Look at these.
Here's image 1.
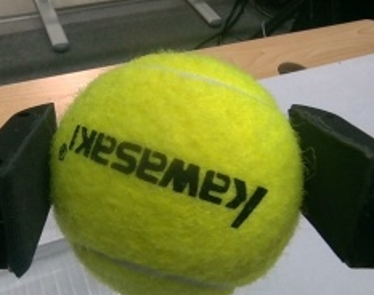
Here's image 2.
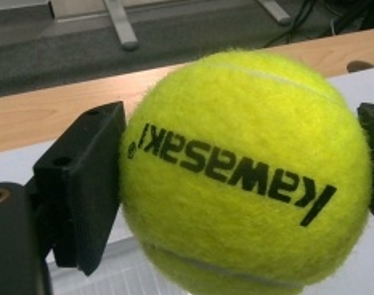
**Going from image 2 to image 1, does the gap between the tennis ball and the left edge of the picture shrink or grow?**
shrink

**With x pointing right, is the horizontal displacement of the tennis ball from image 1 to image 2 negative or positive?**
positive

